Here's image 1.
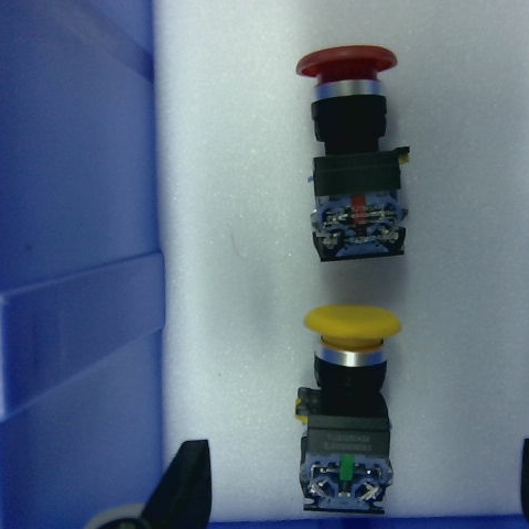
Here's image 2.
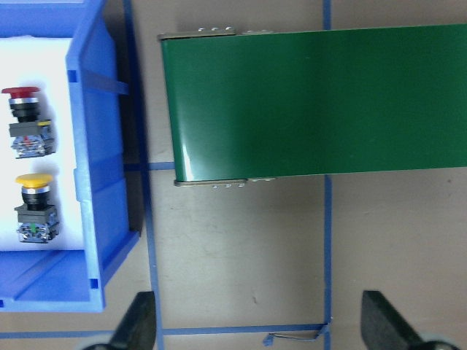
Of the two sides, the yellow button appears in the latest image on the left.
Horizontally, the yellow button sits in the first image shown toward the right.
